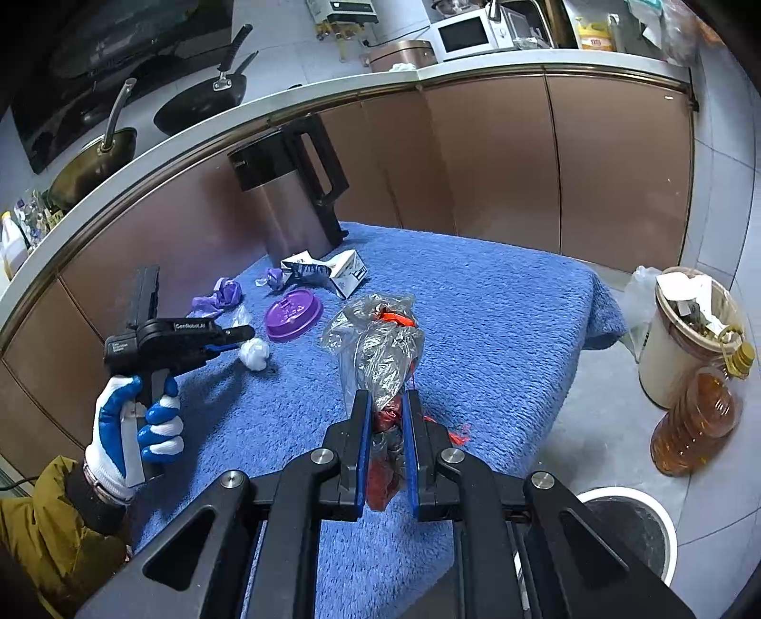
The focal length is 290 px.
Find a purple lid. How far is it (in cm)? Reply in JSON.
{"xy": [291, 314], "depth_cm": 34.0}
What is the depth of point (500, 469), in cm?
16.4
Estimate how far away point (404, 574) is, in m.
0.127
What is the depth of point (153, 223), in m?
0.410
